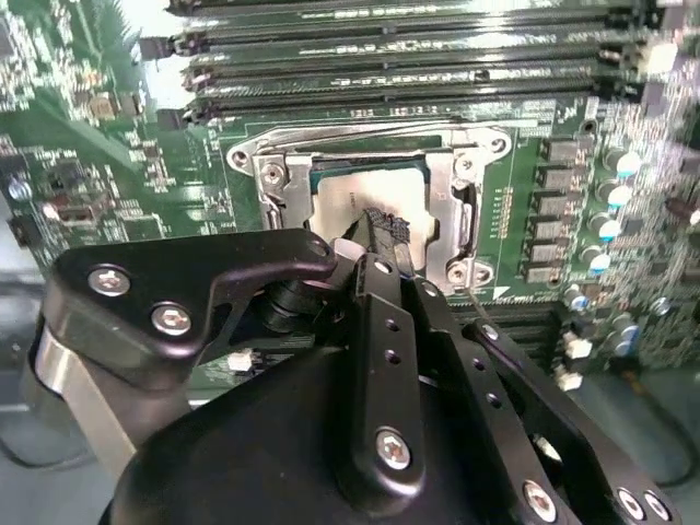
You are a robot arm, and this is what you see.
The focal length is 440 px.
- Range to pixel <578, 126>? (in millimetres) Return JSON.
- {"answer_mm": 153}
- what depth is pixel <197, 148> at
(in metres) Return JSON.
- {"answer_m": 0.16}
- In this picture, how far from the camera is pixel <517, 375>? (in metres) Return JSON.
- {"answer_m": 0.10}
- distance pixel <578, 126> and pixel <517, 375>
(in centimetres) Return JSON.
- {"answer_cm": 10}
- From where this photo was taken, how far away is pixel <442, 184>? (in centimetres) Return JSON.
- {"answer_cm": 16}
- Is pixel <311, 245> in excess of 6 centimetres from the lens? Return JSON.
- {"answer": true}
